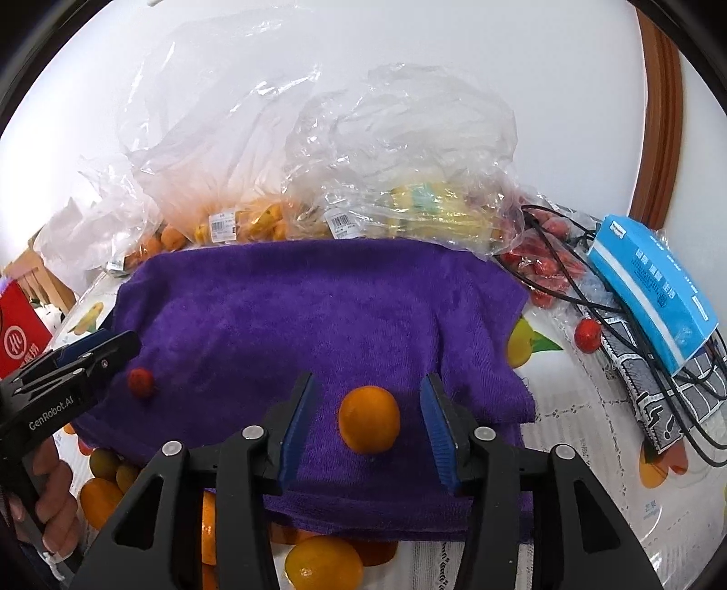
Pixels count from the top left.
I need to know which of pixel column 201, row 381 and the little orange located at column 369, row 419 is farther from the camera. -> In this photo, of pixel column 201, row 381 and the little orange located at column 369, row 419, the more distant one is pixel column 201, row 381.
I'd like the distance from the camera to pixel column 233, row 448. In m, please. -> Pixel column 233, row 448 is at a depth of 0.07m.
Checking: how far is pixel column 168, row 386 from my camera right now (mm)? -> Measured from the camera, pixel column 168, row 386 is 168mm away.
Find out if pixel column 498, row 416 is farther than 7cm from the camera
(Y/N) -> Y
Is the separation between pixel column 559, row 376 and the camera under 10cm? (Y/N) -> N
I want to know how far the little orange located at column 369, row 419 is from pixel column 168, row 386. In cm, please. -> The little orange located at column 369, row 419 and pixel column 168, row 386 are 16cm apart.
